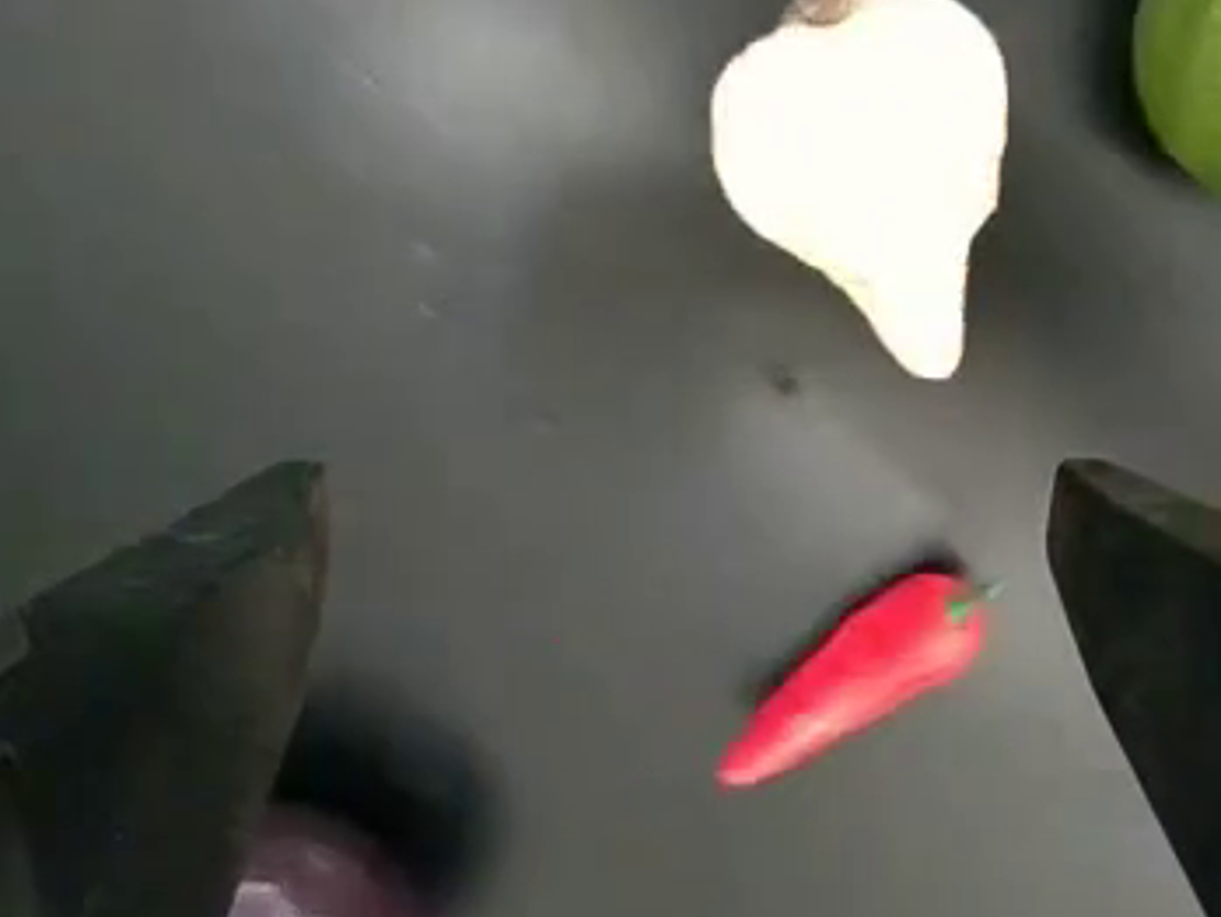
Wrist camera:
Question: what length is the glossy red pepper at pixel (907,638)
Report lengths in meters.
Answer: I'd put the glossy red pepper at pixel (907,638) at 0.05 meters.

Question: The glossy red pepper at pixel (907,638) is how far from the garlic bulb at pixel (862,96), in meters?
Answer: 0.09 meters or so.

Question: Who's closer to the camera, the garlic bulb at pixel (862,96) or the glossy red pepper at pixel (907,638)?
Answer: It's the garlic bulb.

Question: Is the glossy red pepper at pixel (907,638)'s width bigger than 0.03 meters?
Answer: no

